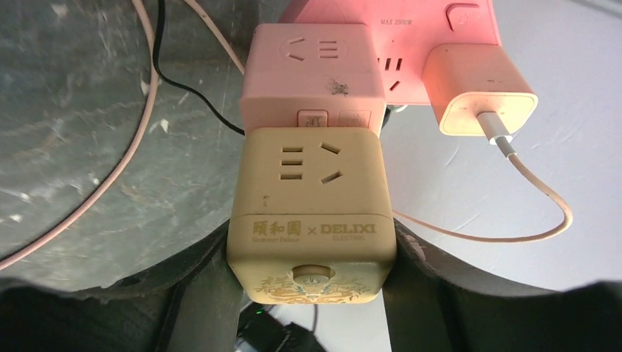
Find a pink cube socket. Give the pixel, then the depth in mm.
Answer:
(314, 77), 124 mm

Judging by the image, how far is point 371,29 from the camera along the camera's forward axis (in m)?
0.158

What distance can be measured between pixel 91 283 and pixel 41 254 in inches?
1.90

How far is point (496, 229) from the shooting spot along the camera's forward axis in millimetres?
678

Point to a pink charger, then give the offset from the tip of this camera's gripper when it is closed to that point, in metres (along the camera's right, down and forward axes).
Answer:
(481, 88), offset (0.076, -0.058, -0.008)

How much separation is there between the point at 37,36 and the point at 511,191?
750 millimetres

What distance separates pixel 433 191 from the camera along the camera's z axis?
71.2cm

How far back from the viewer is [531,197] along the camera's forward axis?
0.647 m

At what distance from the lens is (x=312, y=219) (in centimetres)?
10.3

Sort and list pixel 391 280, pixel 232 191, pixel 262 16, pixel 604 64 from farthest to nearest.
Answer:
1. pixel 604 64
2. pixel 232 191
3. pixel 262 16
4. pixel 391 280

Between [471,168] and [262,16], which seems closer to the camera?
[262,16]

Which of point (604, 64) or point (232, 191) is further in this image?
point (604, 64)

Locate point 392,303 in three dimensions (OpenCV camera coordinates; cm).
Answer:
(2.7, 4.4, 11.1)

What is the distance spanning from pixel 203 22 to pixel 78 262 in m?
0.141

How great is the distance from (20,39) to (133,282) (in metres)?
0.088

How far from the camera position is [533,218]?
2.133 feet

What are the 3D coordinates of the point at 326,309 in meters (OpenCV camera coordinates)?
(0.027, 0.365, 0.869)

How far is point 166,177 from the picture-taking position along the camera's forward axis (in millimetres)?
191

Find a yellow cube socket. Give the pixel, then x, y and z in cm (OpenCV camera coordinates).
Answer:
[312, 204], at (-0.1, 0.9, 10.6)

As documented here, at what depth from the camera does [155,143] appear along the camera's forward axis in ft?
0.552
